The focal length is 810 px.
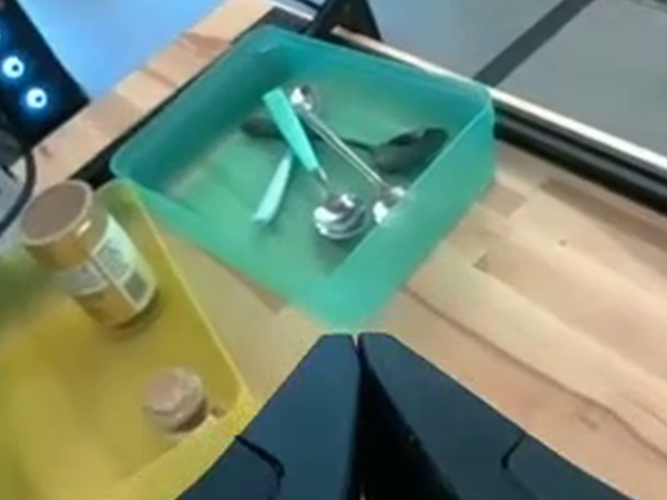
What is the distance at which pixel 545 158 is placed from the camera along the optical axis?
1.895ft

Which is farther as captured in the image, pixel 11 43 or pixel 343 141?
pixel 11 43

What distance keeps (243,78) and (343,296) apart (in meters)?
0.280

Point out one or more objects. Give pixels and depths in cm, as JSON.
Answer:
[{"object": "yellow tray", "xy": [38, 418], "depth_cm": 58.0}, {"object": "green bin", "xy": [311, 171], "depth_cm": 63.9}, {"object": "small jar", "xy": [93, 256], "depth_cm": 54.4}]

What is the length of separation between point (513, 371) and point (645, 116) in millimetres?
1424

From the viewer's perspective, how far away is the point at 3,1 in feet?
7.105

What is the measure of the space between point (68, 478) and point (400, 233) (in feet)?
0.899

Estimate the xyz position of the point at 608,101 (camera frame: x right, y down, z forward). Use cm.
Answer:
(60.1, -32.7, 180.8)

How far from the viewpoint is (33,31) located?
7.394 ft

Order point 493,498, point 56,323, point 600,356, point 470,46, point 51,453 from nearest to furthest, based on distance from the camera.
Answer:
point 493,498 < point 600,356 < point 51,453 < point 56,323 < point 470,46

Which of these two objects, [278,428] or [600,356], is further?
[600,356]

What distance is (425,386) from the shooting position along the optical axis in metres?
0.090

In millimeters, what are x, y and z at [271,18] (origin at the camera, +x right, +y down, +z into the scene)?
(-62, -227, 793)

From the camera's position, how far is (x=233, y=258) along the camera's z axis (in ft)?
2.004

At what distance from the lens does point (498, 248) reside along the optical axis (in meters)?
0.543

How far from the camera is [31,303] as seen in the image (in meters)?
0.650

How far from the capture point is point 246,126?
28.09 inches

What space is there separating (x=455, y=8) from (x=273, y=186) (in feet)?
5.698
